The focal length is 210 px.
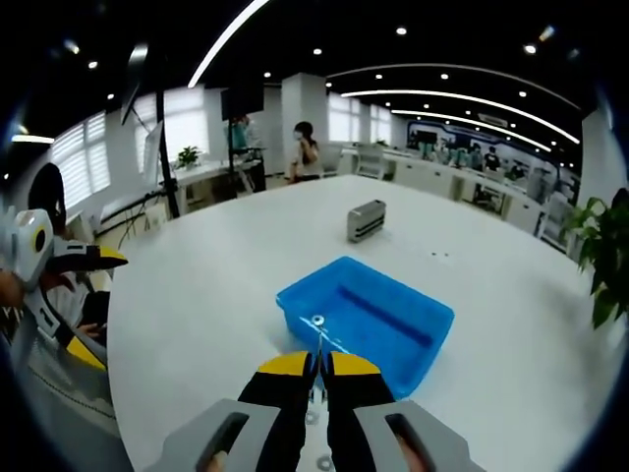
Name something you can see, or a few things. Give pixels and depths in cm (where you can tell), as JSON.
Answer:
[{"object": "tweezers", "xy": [319, 344]}, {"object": "blue container", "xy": [393, 319], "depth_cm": 24.5}]

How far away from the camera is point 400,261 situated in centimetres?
37.1

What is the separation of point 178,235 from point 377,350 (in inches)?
21.49

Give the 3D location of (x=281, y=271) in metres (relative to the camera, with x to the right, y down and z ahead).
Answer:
(-0.059, 0.035, 0.345)

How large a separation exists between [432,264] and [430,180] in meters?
2.33

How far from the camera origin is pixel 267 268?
35.2cm

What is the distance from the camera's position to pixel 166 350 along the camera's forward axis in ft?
0.63

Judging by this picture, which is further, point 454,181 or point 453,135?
point 453,135

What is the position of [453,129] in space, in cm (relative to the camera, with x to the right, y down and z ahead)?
(366.6, -327.4, 397.2)

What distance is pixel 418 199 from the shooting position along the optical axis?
29.23 inches

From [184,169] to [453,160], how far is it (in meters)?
5.77

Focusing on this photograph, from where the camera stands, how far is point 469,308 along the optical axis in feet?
0.83

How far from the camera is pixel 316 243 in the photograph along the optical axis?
0.43 meters

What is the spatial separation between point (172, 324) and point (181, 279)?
4.33 inches

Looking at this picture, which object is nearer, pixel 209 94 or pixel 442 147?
pixel 209 94

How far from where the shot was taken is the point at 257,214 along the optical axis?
0.58 meters

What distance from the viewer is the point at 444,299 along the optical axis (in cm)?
27.5
